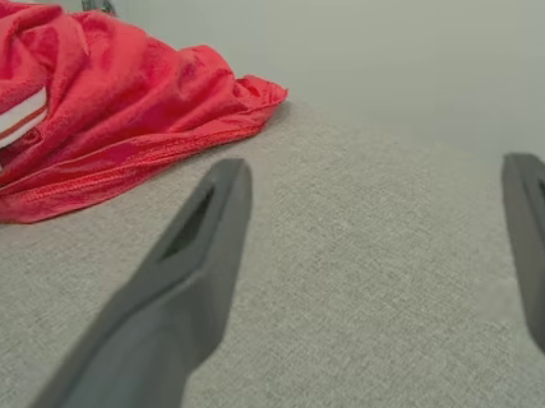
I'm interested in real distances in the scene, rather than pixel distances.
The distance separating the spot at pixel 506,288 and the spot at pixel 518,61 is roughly 44.0 cm.
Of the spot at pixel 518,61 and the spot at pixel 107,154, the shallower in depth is the spot at pixel 107,154.
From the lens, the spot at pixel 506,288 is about 31.4 cm away.
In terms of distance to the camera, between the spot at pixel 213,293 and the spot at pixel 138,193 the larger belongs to the spot at pixel 138,193.
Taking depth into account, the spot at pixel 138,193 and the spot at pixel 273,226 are 9.1 cm apart.
